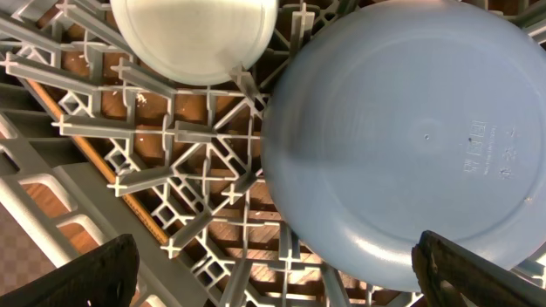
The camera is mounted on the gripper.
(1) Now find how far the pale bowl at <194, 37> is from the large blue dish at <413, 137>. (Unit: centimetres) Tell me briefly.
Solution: They're about 14.3 cm apart.
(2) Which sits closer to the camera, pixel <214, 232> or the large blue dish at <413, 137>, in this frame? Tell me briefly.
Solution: Pretty sure it's the large blue dish at <413, 137>.
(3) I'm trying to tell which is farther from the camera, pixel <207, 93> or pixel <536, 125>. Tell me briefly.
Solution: Pixel <207, 93>.
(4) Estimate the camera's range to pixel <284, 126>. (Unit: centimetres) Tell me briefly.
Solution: It's roughly 17.1 cm from the lens.
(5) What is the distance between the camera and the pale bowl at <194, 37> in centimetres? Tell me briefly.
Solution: That's 17.6 cm.
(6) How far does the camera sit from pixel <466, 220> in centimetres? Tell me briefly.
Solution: Close to 15.4 cm.
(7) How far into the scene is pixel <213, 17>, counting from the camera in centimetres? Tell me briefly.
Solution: The camera is 17.1 cm from pixel <213, 17>.
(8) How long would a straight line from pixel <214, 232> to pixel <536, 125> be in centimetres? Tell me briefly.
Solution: They're about 24.8 cm apart.
